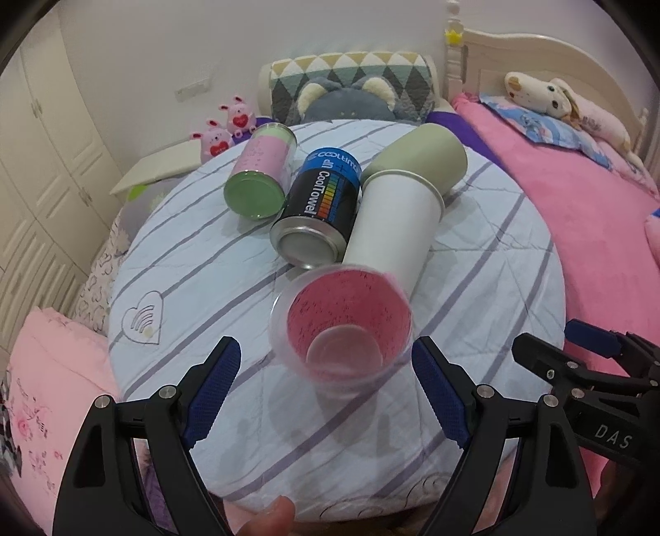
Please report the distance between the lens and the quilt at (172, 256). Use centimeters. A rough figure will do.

Approx. 26 centimetres

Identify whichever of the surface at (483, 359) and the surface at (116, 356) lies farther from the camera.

The surface at (116, 356)

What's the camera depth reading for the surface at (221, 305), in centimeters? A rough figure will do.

Approx. 21 centimetres

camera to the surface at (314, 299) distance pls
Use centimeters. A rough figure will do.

Approx. 15 centimetres

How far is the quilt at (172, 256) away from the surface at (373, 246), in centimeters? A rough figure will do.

Approx. 23 centimetres

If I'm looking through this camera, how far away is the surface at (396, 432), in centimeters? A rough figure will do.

Approx. 13 centimetres

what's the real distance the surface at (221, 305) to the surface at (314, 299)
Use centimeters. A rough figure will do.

Approx. 11 centimetres

